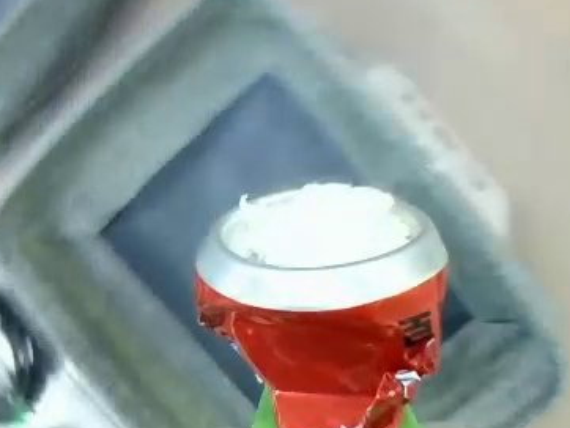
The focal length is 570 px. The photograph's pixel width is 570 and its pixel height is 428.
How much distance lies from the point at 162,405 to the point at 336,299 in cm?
27.6

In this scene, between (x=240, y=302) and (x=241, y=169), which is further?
(x=241, y=169)

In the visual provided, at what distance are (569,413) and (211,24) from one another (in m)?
0.35

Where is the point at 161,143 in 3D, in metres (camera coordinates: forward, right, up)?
(0.358, -0.079, 0.045)

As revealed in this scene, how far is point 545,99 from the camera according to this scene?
0.33 metres

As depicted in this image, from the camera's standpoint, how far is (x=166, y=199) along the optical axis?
36.6 cm

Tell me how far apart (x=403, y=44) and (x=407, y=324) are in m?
0.27

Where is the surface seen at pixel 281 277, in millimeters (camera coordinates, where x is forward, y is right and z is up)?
(107, -1, -12)

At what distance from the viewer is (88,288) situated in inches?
14.28

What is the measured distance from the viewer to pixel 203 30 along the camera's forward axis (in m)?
0.32

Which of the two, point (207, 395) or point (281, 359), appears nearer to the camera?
point (281, 359)

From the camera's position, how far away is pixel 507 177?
0.34 meters

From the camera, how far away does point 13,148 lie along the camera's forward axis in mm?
379

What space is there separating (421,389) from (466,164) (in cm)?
14.8

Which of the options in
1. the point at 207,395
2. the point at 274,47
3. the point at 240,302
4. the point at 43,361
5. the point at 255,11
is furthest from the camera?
the point at 43,361

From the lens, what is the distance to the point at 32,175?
12.06 inches

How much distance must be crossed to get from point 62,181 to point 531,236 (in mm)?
306

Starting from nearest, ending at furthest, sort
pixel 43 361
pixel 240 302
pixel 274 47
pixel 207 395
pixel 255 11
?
pixel 240 302 → pixel 255 11 → pixel 274 47 → pixel 207 395 → pixel 43 361

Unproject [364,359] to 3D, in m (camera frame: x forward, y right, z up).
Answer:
(0.106, 0.015, -0.028)

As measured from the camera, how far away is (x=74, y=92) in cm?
37.2

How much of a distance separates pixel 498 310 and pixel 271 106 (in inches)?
7.50

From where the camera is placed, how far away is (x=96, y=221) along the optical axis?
0.37m

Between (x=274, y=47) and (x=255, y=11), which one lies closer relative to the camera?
(x=255, y=11)
